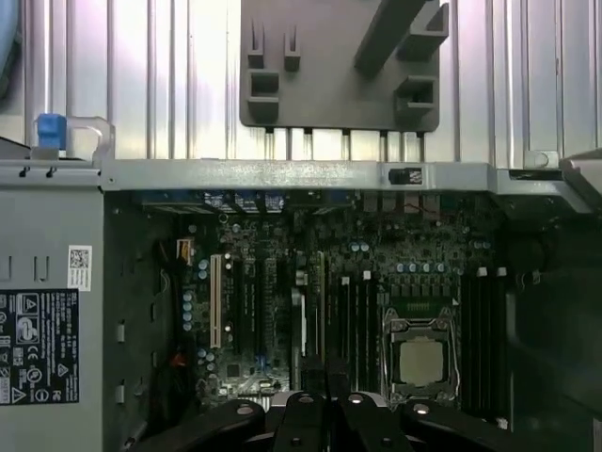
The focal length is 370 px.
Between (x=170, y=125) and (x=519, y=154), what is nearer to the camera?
(x=170, y=125)

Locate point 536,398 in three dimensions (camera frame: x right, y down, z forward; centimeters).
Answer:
(21.5, 15.2, 33.4)

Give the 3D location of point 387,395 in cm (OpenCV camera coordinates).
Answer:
(8.6, 16.0, 36.3)

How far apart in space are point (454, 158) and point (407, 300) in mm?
159

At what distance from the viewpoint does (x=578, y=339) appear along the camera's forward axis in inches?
11.19

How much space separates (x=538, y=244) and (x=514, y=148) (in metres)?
0.13

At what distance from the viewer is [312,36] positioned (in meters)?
0.38

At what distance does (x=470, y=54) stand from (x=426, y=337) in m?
0.30

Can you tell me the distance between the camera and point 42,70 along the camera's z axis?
368 mm

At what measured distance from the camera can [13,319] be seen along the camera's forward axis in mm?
205

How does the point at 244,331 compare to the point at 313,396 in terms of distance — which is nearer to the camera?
the point at 313,396

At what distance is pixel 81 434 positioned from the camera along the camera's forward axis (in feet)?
0.68

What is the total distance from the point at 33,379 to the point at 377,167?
0.747 feet

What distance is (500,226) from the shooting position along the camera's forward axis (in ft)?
1.24

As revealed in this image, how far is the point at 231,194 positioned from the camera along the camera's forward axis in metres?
0.24

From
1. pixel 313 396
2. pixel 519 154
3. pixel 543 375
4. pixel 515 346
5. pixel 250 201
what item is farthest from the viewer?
pixel 519 154

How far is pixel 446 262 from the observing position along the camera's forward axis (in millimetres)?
373

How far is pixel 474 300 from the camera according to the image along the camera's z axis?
372mm

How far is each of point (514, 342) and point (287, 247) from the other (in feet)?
0.80

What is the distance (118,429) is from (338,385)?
17.3cm

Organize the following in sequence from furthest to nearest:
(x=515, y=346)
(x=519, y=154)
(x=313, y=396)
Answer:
(x=519, y=154) > (x=515, y=346) > (x=313, y=396)

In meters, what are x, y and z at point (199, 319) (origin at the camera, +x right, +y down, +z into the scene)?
(-0.095, 0.084, 0.354)

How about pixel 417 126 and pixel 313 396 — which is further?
pixel 417 126
